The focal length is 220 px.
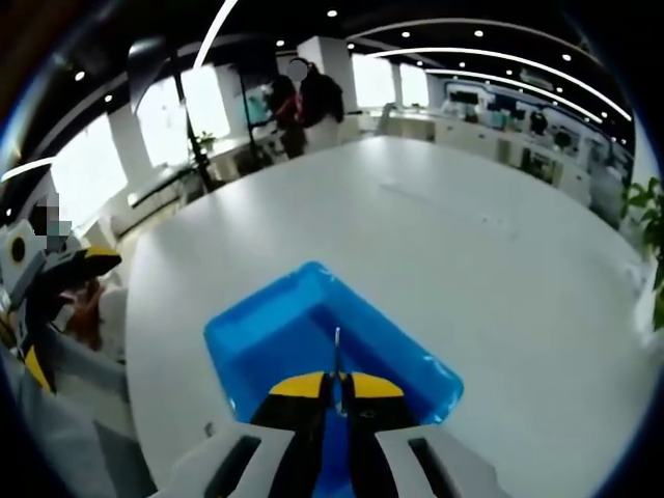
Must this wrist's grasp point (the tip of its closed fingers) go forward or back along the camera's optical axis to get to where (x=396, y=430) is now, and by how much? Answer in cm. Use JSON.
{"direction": "back", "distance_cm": 7.2}

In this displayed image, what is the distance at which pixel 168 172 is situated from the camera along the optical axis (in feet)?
2.012

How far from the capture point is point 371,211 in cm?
37.9

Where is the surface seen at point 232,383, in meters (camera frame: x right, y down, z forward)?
(-0.075, 0.088, 0.133)

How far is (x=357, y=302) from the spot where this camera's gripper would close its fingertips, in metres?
0.056

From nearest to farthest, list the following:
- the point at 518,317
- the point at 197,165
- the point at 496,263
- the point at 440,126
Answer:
the point at 518,317, the point at 496,263, the point at 197,165, the point at 440,126

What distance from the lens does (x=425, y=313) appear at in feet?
0.694

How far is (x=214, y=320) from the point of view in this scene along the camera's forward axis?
16.7cm

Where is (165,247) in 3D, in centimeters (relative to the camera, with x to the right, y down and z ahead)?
(-39.0, -4.0, 39.6)

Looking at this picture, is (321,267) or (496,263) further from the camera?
(496,263)

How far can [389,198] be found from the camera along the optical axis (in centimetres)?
41.0

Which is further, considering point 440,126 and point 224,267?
point 440,126

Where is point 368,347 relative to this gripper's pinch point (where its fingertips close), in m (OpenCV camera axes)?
(0.026, 0.011, 0.057)

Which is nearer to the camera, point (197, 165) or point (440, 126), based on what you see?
point (197, 165)

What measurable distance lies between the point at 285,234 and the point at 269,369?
8.86 inches

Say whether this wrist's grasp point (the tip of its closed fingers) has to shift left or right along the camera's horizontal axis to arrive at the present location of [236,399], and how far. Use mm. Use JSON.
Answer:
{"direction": "left", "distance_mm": 70}

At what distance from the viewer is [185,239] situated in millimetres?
404

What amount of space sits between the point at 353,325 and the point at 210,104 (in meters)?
4.192

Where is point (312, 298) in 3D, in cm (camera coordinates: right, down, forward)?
(-2.3, 3.4, 22.3)

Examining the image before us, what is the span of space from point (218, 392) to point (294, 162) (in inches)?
29.11

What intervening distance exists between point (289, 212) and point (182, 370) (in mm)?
331

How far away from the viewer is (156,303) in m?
0.262

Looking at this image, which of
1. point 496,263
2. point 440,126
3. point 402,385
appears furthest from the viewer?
point 440,126

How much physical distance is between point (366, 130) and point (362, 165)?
2613mm

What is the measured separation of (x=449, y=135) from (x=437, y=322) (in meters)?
2.514

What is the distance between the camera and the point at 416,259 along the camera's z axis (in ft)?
0.896

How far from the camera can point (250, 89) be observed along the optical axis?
1241 millimetres
